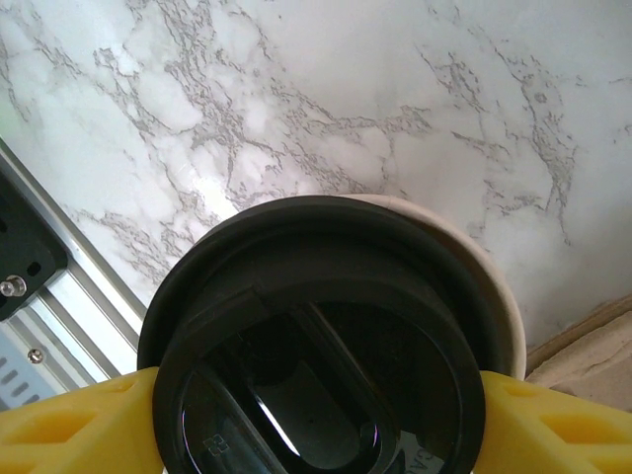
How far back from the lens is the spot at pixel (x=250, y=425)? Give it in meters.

About 0.083 meters.

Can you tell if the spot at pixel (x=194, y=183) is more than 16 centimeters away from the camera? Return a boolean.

True

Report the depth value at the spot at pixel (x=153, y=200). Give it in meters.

Depth: 0.220 meters.

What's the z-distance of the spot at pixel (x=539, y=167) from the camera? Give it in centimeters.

Its depth is about 18.5 centimeters.

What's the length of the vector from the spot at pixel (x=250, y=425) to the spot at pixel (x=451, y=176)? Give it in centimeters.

The distance is about 15.4 centimeters.

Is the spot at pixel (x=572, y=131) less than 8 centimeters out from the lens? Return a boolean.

False

